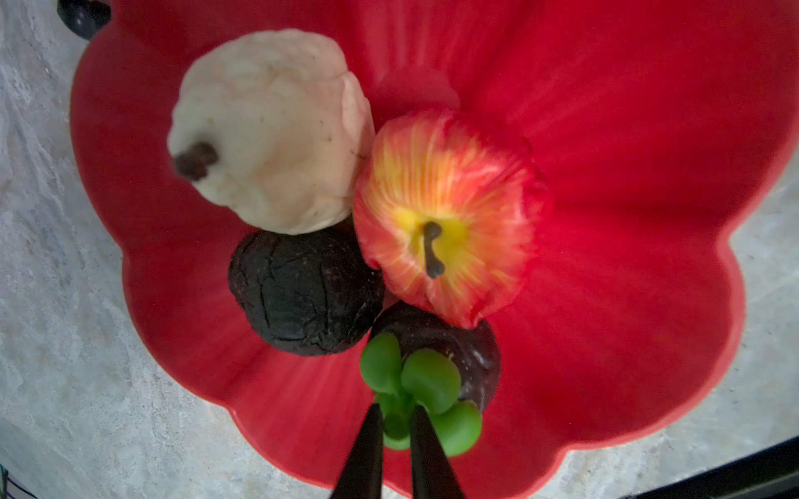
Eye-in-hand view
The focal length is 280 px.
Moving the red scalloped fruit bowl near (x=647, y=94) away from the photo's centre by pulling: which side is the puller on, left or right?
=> Right
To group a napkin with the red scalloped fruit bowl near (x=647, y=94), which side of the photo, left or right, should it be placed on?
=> Right
